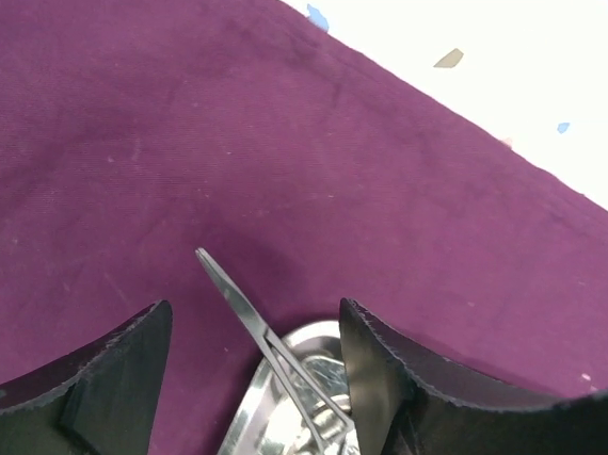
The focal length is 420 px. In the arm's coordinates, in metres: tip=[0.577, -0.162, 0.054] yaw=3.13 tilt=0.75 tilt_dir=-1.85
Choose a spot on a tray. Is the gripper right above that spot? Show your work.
Tray: pixel (268, 438)
Going straight down, the gripper lands at: (241, 287)
Offset right in the image ≈ 0.012 m
Offset up in the image ≈ -0.071 m
Image right, in the arm's axes = (cos(yaw), sin(yaw)) = (cos(3.13), sin(3.13)) = (-1.000, 0.012)
Image up, in the arm's axes = (-sin(yaw), cos(yaw)) = (-0.012, -1.000)
Move = offset right · image right + offset up · image up = 0.012 · (-1.000, 0.012) + (-0.071) · (-0.012, -1.000) = (-0.011, 0.071) m
New position = tip + move = (0.577, -0.162) + (-0.011, 0.071) = (0.566, -0.091) m
Distance to move = √((-0.011)² + 0.071²) = 0.072 m
Lined up (within 0.02 m)? 0.072 ≥ 0.02, so no
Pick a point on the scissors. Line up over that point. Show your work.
Scissors: pixel (261, 331)
Going straight down, the gripper lands at: (241, 287)
Offset right in the image ≈ 0.008 m
Offset up in the image ≈ -0.020 m
Image right, in the arm's axes = (cos(yaw), sin(yaw)) = (cos(3.13), sin(3.13)) = (-1.000, 0.012)
Image up, in the arm's axes = (-sin(yaw), cos(yaw)) = (-0.012, -1.000)
Move = offset right · image right + offset up · image up = 0.008 · (-1.000, 0.012) + (-0.020) · (-0.012, -1.000) = (-0.008, 0.020) m
New position = tip + move = (0.577, -0.162) + (-0.008, 0.020) = (0.569, -0.142) m
Distance to move = √((-0.008)² + 0.020²) = 0.022 m
Lined up before moving (within 0.02 m)? 0.022 ≥ 0.02, so no
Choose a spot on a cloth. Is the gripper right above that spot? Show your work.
Cloth: pixel (124, 124)
Going straight down, the gripper lands at: (241, 287)
Offset right in the image ≈ -0.045 m
Offset up in the image ≈ 0.066 m
Image right, in the arm's axes = (cos(yaw), sin(yaw)) = (cos(3.13), sin(3.13)) = (-1.000, 0.012)
Image up, in the arm's axes = (-sin(yaw), cos(yaw)) = (-0.012, -1.000)
Move = offset right · image right + offset up · image up = -0.045 · (-1.000, 0.012) + 0.066 · (-0.012, -1.000) = (0.044, -0.067) m
New position = tip + move = (0.577, -0.162) + (0.044, -0.067) = (0.621, -0.229) m
Distance to move = √(0.044² + (-0.067)²) = 0.080 m
Lined up (within 0.02 m)? 0.080 ≥ 0.02, so no
